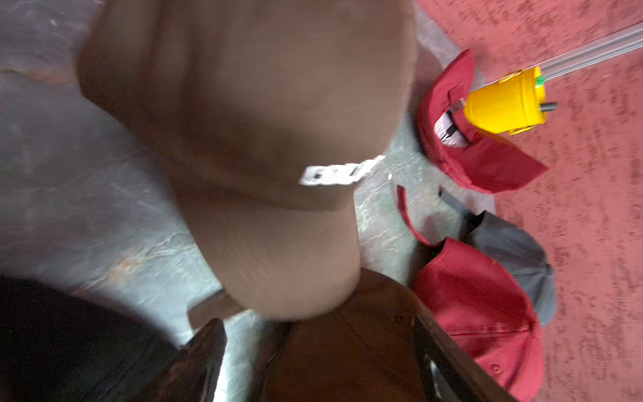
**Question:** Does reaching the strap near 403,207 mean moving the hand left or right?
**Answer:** right

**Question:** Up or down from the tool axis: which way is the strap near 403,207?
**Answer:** down

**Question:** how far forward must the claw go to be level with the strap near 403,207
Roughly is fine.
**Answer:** 21 cm

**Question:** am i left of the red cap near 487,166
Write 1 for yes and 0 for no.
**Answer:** 1

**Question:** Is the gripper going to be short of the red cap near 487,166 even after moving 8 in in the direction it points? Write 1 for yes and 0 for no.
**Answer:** 1

